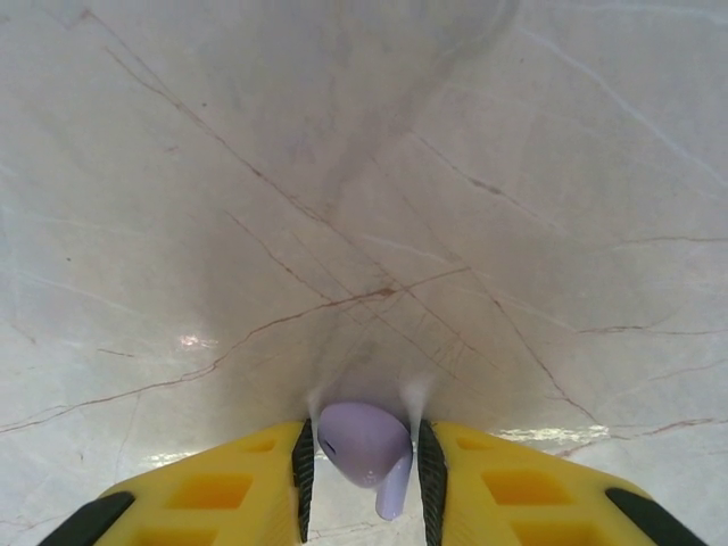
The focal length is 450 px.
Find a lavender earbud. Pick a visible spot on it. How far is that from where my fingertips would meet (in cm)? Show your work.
Where the fingertips would meet: pixel (365, 443), depth ≈ 9.3 cm
Lavender earbud: pixel (367, 444), depth ≈ 8.3 cm
Forward = object depth − fingertip depth = 8.3 − 9.3 = -1.0 cm
Right of the fingertips ≈ 0.0 cm
Down from the fingertips ≈ -0.4 cm
Straight-line distance = √(forward² + right² + down²) = √((-1.0)² + 0.0² + (-0.4)²) = 1.1 cm
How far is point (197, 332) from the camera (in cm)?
8.1
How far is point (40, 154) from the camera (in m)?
0.067
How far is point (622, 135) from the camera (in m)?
0.064
